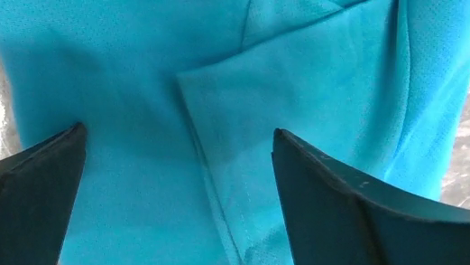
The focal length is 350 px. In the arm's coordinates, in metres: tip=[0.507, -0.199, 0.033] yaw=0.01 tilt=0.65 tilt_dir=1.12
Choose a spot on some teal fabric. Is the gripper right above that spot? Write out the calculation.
Teal fabric: at (338, 36)
Where the gripper would land: (170, 124)
Offset right in the picture ≈ 0.079 m
Offset up in the picture ≈ 0.037 m
Picture right, in the arm's axes = (cos(yaw), sin(yaw)) = (cos(0.01), sin(0.01)) = (1.000, 0.010)
Picture up, in the arm's axes = (-sin(yaw), cos(yaw)) = (-0.010, 1.000)
Move = offset right · picture right + offset up · picture up = 0.079 · (1.000, 0.010) + 0.037 · (-0.010, 1.000) = (0.079, 0.038) m
Target = tip + move = (0.507, -0.199) + (0.079, 0.038) = (0.586, -0.161) m
Length of the move = √(0.079² + 0.038²) = 0.088 m
Lined up (within 0.02 m)? 0.088 ≥ 0.02, so no
